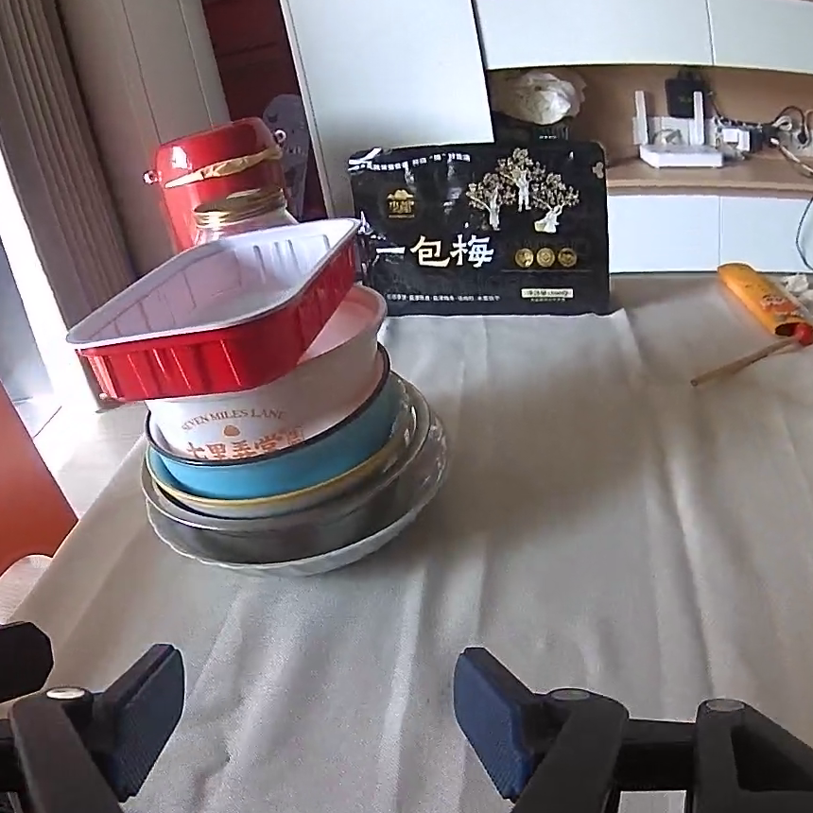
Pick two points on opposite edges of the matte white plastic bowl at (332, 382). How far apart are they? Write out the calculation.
Physical size ≈ 11.9 cm
Edge pixels: (173, 452), (377, 338)
Size in the image = √((377 - 173)² + (452 - 338)²) = 234 px
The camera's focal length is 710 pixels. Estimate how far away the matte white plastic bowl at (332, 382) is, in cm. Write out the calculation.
Distance from the camera = focal length × physical size / size in the image = 710 × 11.9 / 234 = 36.1 cm
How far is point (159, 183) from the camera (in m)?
1.350
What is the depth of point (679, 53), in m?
1.283
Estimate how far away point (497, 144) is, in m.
0.561
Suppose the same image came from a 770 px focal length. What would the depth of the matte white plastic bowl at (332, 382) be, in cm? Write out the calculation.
Distance from the camera = focal length × physical size / size in the image = 770 × 11.9 / 234 = 39.2 cm
